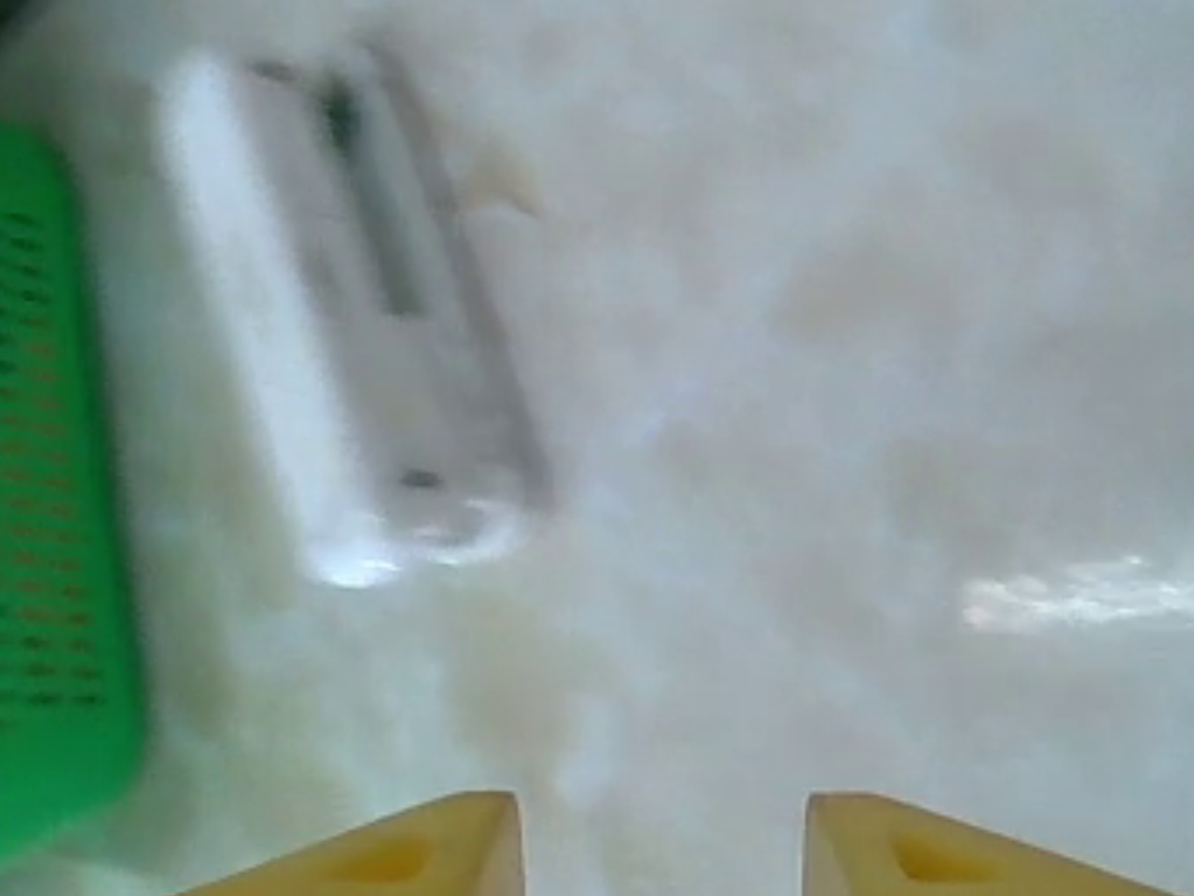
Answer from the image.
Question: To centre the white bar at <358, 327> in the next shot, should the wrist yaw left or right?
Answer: left

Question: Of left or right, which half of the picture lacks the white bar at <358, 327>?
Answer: right

